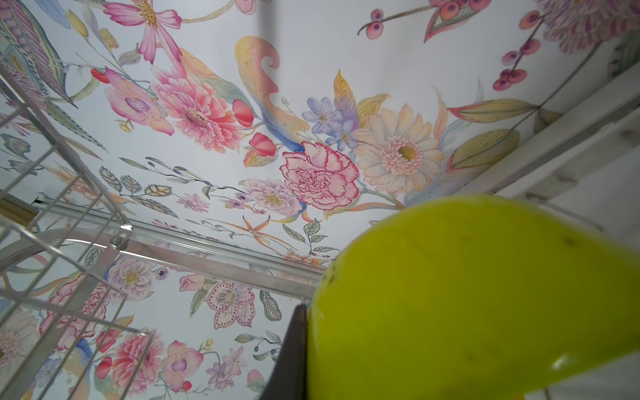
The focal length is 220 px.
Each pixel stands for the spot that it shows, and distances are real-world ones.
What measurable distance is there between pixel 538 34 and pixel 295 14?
180 mm

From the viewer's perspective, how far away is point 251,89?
25.1 centimetres

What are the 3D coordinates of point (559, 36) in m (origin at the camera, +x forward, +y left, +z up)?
(0.158, -0.175, 0.101)

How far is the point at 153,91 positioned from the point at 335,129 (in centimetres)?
23.2

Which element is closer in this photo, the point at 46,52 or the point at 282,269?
the point at 46,52

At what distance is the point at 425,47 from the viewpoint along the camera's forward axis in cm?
18.3

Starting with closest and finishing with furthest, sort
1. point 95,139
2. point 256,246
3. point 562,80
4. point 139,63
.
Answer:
point 562,80 < point 139,63 < point 95,139 < point 256,246

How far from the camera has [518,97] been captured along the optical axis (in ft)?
0.632

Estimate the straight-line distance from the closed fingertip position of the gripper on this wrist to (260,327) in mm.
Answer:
664

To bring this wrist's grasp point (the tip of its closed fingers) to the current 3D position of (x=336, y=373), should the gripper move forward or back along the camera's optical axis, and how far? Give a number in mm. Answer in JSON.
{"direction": "back", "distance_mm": 35}

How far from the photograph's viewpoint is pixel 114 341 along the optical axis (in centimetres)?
57.9

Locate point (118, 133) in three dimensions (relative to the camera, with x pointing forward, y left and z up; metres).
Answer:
(0.366, 0.316, 0.086)

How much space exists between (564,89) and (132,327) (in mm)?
904

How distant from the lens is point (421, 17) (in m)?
0.169

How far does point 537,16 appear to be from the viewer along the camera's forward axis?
0.502 feet

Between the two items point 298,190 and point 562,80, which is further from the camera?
point 298,190

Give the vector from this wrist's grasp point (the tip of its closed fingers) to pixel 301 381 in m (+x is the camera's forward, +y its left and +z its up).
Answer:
(-0.035, 0.002, 0.003)

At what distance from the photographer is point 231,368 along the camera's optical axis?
0.598m

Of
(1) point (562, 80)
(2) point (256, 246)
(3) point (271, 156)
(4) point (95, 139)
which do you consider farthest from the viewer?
(2) point (256, 246)

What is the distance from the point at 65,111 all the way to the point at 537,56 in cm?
58.1

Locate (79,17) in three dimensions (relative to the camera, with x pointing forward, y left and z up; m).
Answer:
(0.222, 0.231, 0.161)

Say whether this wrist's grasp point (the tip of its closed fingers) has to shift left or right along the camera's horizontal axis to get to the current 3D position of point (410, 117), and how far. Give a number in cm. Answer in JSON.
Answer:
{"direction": "right", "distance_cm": 10.5}

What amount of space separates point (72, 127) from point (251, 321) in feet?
1.910

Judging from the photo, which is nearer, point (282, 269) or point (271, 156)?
point (271, 156)

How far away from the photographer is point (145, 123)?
335 mm

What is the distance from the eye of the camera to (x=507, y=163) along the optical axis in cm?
22.3

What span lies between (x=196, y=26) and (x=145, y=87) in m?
0.125
